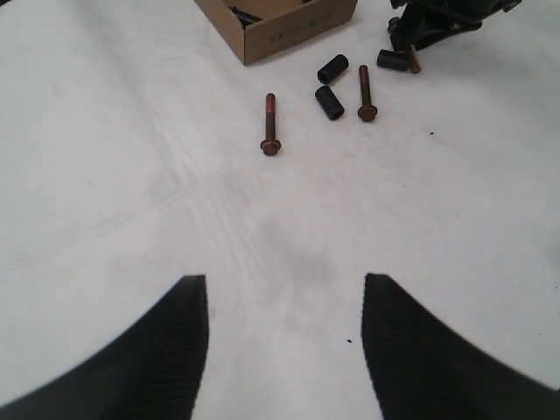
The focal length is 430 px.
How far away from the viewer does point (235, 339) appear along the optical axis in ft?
1.189

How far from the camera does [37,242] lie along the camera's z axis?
38.3cm

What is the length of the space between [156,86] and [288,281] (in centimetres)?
25.2

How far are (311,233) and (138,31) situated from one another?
304 millimetres

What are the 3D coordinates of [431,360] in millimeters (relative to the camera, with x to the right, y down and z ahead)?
(26, 29, 75)

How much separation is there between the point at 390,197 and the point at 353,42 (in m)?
0.204

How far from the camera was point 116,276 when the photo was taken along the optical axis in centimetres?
37.7

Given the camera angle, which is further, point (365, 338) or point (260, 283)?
point (260, 283)

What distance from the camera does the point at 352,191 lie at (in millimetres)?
431

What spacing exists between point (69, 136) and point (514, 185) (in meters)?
0.451

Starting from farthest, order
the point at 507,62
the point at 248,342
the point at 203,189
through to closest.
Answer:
the point at 507,62 > the point at 203,189 > the point at 248,342

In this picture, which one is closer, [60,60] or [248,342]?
[248,342]

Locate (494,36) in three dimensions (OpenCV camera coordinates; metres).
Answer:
(0.265, -0.192, 0.540)

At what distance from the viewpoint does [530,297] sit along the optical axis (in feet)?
1.302

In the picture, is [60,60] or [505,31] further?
[505,31]

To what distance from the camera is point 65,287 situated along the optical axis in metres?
0.369

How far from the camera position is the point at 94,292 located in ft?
1.211

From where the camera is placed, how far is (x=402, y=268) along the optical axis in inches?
15.74

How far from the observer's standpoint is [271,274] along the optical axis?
1.273ft

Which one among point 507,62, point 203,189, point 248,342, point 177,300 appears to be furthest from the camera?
point 507,62

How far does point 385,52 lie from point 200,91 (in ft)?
0.700

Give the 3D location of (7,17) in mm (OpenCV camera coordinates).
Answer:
(-303, -193, 483)

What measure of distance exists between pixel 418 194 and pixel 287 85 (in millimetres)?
185
